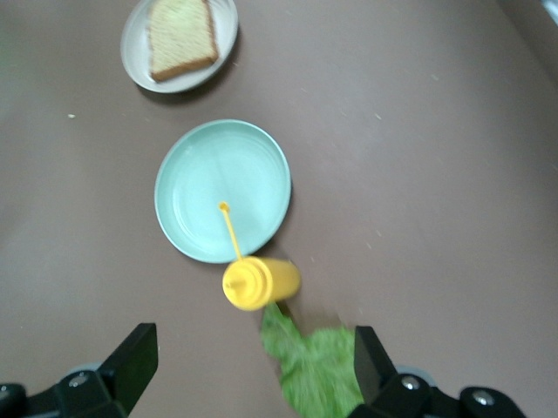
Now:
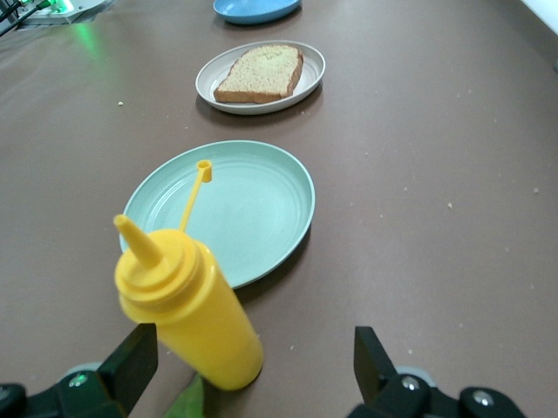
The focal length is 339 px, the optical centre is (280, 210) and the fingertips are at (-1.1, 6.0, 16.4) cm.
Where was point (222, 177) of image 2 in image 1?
[207, 158]
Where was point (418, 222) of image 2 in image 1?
[360, 139]
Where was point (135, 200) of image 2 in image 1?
[159, 208]
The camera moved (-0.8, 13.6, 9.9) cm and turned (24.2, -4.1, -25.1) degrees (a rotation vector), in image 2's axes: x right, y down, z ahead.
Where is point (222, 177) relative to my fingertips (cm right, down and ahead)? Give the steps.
Same point in image 1: (207, 158)
Lens distortion: small
With the camera's turn undone = (207, 158) rotated by (-24.2, 4.1, 25.1) degrees = (229, 278)
Disparity in y = 278 - 177 = 101 px
Pixels from centre = 278 - 210 = 68 px
Depth = (focal length · move down - pixels from centre · move ahead) / disparity = (339 · 13.6 - 68 · 9.9) / 101 = (4610.4 - 673.2) / 101 = 3937.2 / 101 = 39.0 cm
Right of the camera = (x - centre x) · depth / focal length = (222 - 280) · 39.0 / 339 = -6.7 cm
Down from the camera = (y - centre y) · depth / focal length = (177 - 210) · 39.0 / 339 = -3.8 cm
Offset = (right, down, depth) - fingertips = (-6.7, -3.8, 39.0) - (-1.1, 6.0, 16.4) = (-5.6, -9.8, 22.6) cm
Is that point where the fingertips would close? no
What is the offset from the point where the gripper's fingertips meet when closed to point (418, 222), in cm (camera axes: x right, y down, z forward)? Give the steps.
Same point in image 1: (360, 139)
Lens distortion: small
With the camera's turn undone = (360, 139) rotated by (-24.2, 4.1, 25.1) degrees = (380, 328)
Disparity in y = 328 - 222 = 106 px
Pixels from centre = 328 - 210 = 118 px
Depth = (focal length · move down - pixels from centre · move ahead) / disparity = (339 · 13.6 - 118 · 9.9) / 106 = (4610.4 - 1168.2) / 106 = 3442.2 / 106 = 32.5 cm
Right of the camera = (x - centre x) · depth / focal length = (418 - 280) · 32.5 / 339 = 13.2 cm
Down from the camera = (y - centre y) · depth / focal length = (222 - 210) · 32.5 / 339 = 1.2 cm
Offset = (right, down, depth) - fingertips = (13.2, 1.2, 32.5) - (-1.1, 6.0, 16.4) = (14.3, -4.8, 16.1) cm
Is that point where the fingertips would close? no
